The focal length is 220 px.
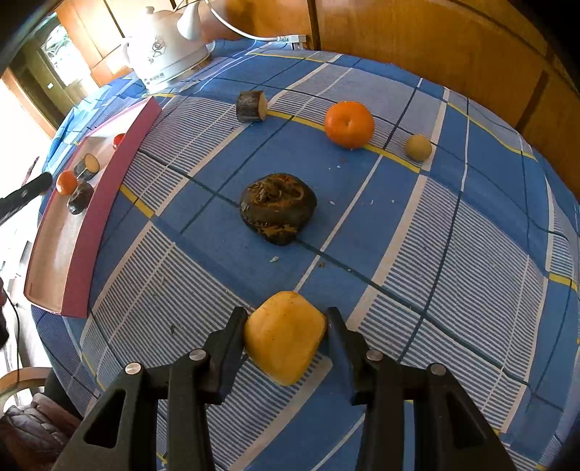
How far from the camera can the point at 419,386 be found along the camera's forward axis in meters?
0.06

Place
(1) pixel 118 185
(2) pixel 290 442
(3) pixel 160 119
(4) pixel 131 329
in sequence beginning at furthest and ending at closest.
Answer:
(3) pixel 160 119 → (1) pixel 118 185 → (4) pixel 131 329 → (2) pixel 290 442

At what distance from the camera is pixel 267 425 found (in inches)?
4.07

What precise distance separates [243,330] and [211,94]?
293 mm

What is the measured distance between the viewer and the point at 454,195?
141 millimetres

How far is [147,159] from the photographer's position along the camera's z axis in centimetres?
20.1

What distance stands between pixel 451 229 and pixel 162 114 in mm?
366

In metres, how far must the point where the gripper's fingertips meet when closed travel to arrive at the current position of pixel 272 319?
0.03

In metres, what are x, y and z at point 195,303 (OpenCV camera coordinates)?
(-0.060, 0.034, 0.138)

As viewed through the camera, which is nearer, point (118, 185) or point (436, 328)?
point (436, 328)

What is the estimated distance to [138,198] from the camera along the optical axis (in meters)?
0.18

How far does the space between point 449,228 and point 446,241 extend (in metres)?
0.01

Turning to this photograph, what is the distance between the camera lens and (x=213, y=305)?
0.14 meters

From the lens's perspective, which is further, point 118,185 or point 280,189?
point 118,185

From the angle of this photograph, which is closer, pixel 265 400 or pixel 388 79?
pixel 265 400

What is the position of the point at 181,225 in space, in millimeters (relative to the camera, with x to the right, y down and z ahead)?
(-82, -22, 162)

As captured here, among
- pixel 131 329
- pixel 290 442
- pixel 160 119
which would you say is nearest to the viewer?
pixel 290 442

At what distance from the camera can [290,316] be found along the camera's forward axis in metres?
0.10

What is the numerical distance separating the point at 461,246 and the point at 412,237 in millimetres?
44

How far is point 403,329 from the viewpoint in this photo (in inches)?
4.57

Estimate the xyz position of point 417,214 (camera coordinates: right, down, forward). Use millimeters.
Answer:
(96, -28, 140)

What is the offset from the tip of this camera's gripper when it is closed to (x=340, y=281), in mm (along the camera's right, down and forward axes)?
(32, -19, 4)

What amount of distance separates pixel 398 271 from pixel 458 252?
2.16 inches

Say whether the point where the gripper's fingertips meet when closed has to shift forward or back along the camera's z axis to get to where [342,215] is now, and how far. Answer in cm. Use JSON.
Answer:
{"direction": "forward", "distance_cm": 2.0}

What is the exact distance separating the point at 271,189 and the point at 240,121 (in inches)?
4.68

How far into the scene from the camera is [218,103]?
0.719 feet

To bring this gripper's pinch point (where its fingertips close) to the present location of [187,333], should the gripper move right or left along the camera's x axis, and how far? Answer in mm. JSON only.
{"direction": "left", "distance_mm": 66}
